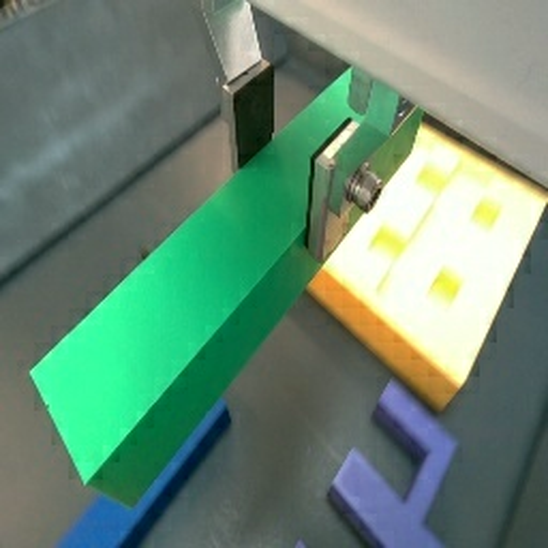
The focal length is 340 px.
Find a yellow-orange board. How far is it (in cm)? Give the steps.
Location: (422, 279)
Endpoints: (375, 350), (503, 170)
Apparent size = √((503 - 375)² + (350 - 170)²) = 221 px
True size ≈ 24.0 cm
Distance = focal length × true size / apparent size = 340 × 24.0 / 221 = 36.9 cm
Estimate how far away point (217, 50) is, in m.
0.14
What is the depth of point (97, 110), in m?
0.48
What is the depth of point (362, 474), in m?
0.28
